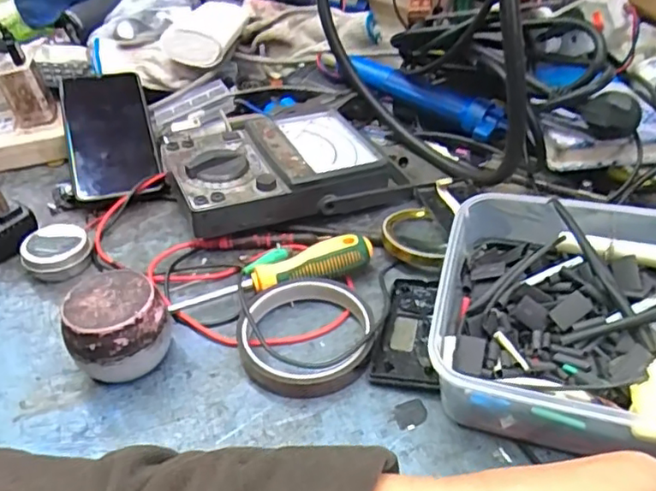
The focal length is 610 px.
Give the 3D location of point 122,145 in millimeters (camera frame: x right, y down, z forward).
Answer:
(-191, -93, 570)

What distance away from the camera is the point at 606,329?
0.323 meters

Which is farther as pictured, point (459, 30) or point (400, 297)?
point (459, 30)

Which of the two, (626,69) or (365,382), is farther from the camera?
(626,69)

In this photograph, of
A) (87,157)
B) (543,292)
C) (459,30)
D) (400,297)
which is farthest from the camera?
(87,157)

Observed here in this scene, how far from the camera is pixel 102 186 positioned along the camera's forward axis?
53.4cm

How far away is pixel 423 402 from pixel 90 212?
1.103 ft

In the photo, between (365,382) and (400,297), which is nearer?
(365,382)

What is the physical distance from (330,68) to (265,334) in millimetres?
347

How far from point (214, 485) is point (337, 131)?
38.2 cm

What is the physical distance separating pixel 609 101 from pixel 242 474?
0.378 meters

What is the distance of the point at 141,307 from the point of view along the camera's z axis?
0.366 meters

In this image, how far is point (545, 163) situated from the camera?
490mm

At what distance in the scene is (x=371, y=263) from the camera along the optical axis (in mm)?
461

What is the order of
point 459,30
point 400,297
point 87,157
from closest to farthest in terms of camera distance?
point 400,297
point 459,30
point 87,157

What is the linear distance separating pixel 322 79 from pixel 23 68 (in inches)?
11.30

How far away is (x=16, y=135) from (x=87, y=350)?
12.95 inches

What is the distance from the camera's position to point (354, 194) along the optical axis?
0.501 m

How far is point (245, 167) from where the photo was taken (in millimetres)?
498

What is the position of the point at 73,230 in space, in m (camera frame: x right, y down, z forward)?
(-0.204, -0.012, 0.489)

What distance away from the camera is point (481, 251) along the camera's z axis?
0.385m

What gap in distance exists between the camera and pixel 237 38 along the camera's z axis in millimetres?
709

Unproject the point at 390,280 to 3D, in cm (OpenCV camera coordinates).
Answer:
(4.7, 2.6, 45.4)
